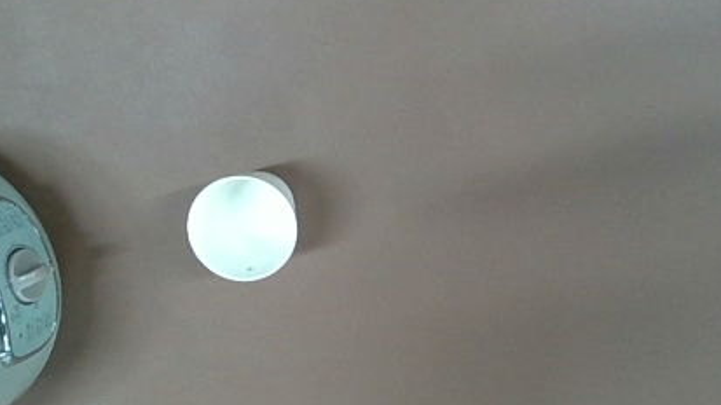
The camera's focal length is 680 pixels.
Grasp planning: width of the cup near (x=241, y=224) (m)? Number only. 0.078
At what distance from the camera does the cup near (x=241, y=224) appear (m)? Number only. 0.506
